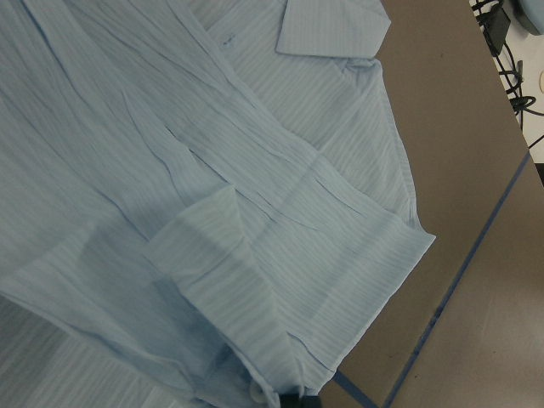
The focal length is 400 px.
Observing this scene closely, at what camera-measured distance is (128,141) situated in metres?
0.244

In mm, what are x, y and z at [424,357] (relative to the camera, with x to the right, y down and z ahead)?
(170, 169, 442)

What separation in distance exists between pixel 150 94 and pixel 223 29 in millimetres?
72

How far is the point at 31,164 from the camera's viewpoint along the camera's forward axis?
0.217m

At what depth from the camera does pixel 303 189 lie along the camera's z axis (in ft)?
1.067

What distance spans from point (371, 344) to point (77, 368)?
10.51 inches

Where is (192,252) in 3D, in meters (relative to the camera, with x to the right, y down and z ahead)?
(-0.047, 0.028, 0.234)

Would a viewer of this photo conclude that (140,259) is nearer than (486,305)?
Yes

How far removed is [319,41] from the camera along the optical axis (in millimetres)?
320

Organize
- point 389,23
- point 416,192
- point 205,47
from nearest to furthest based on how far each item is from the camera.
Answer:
point 205,47 → point 389,23 → point 416,192

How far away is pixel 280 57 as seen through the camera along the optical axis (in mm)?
305

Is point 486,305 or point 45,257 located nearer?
point 45,257

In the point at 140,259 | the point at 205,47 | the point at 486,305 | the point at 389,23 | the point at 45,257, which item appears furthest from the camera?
the point at 486,305

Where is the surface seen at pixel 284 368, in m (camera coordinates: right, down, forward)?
(0.005, 0.070, 0.171)

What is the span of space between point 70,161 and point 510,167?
0.515 m

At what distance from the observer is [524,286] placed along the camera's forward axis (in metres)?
0.562

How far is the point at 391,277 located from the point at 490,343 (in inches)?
10.02

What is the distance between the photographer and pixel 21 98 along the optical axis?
212mm

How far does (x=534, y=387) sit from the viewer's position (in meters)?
0.610

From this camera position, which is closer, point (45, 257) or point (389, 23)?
point (45, 257)

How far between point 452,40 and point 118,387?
45.1 cm

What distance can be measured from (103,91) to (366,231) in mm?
249

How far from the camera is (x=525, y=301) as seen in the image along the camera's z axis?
0.569 m
